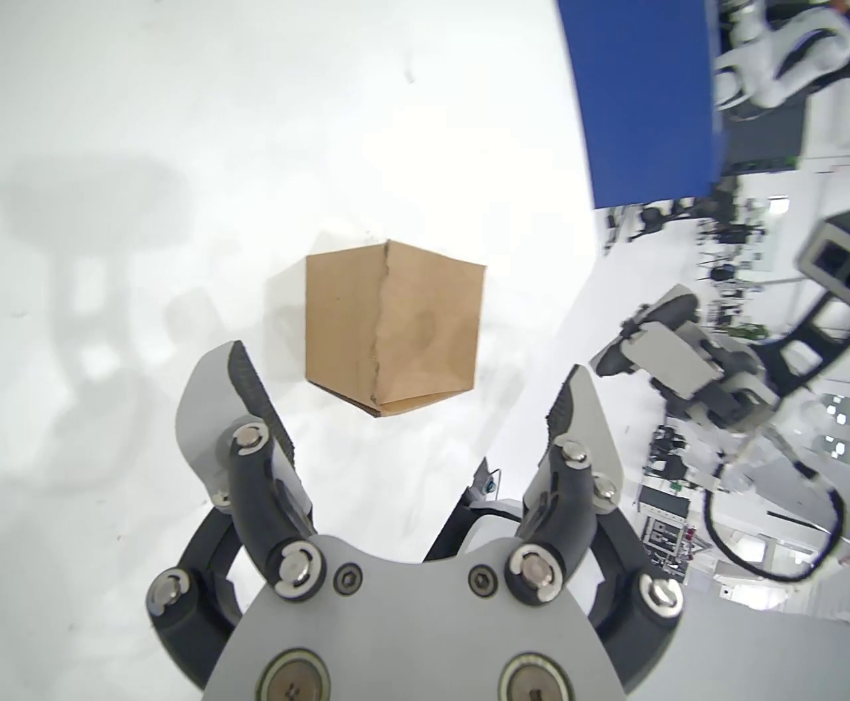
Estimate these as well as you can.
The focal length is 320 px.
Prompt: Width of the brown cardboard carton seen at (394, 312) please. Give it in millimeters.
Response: I'd put it at 107 mm.

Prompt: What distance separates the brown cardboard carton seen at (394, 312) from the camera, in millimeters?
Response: It's 152 mm away.

